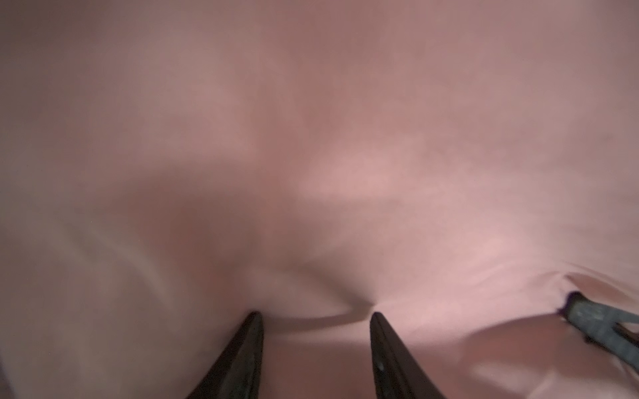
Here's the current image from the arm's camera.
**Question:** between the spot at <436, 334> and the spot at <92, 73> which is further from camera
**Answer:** spot at <436, 334>

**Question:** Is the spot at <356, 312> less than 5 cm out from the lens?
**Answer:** No.

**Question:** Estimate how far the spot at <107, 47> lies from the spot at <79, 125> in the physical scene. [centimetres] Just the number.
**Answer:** 2.5

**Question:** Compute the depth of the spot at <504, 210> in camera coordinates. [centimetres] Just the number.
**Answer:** 9.3

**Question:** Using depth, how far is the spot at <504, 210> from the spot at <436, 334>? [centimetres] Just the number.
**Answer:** 6.3

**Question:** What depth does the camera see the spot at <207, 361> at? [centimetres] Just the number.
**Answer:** 9.1

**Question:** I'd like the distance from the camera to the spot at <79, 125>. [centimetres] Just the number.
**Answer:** 7.1

